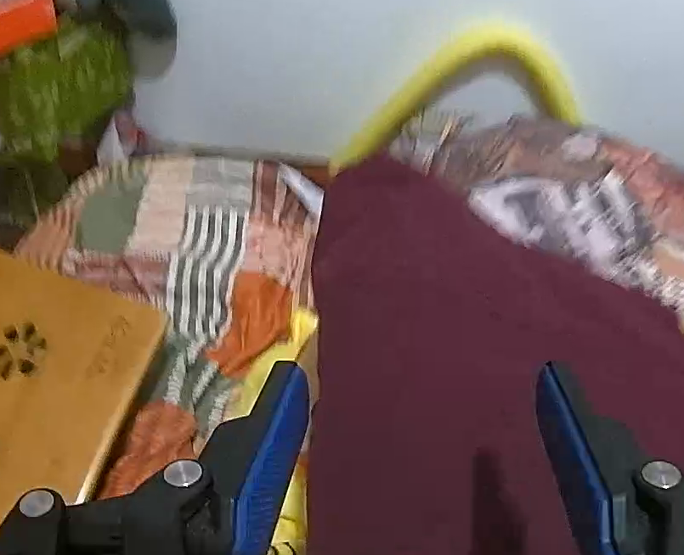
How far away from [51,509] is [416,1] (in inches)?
49.30

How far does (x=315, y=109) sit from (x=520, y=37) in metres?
0.568

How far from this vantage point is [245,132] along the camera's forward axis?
144.8 cm

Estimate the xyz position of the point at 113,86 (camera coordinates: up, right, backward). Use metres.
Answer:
(0.491, -0.628, -1.240)

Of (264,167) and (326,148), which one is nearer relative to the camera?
(264,167)

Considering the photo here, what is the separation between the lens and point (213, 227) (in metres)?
0.789

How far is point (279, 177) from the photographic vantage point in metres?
0.871

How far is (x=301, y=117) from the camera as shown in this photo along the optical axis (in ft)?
4.539

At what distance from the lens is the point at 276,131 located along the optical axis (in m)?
1.427

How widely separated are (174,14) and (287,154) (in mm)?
521

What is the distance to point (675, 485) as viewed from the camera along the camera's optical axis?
0.216ft

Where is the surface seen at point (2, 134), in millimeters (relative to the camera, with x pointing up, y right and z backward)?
(309, -805, -999)

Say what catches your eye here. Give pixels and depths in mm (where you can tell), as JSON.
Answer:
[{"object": "yellow tube", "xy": [475, 41], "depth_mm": 1119}, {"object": "folded maroon garment", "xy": [491, 417]}]

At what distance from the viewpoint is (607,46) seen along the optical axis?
41.66 inches

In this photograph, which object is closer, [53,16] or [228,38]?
[53,16]

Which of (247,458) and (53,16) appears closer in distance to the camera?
(247,458)

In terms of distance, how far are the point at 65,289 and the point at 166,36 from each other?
0.915 meters

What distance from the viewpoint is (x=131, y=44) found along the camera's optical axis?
1.290 metres
